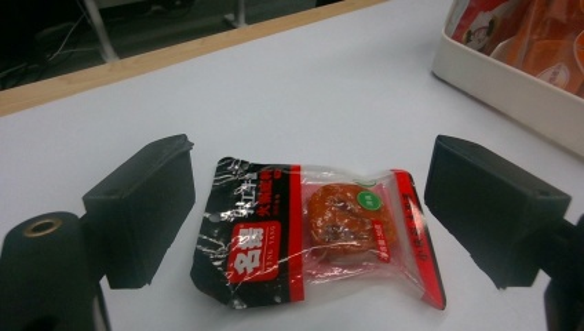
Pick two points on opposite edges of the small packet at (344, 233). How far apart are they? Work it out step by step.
Physical size ≈ 15.2 cm
Opposite edges: (200, 233), (427, 233)
Size in pixels = 427 − 200 = 227 px
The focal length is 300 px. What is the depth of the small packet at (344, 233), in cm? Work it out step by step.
Distance from the camera = focal length × physical size / size in pixels = 300 × 15.2 / 227 = 20.1 cm
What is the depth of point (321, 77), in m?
0.35
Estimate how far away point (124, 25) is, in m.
1.76
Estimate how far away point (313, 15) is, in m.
0.49
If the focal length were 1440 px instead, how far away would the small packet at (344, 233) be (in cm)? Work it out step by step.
Distance from the camera = focal length × physical size / size in pixels = 1440 × 15.2 / 227 = 96.4 cm
